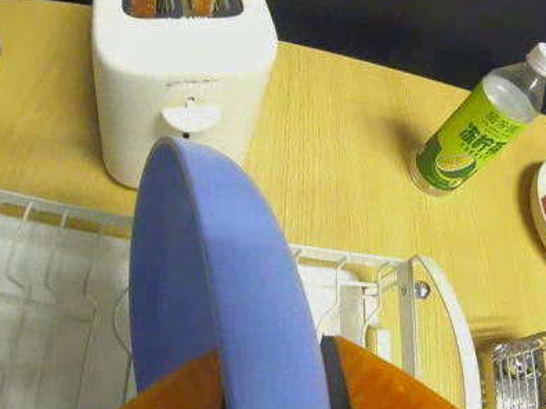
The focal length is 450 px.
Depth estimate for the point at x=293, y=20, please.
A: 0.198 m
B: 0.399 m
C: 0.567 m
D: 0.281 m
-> C
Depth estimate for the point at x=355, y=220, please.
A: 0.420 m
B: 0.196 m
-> A
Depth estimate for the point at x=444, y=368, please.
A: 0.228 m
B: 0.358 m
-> B
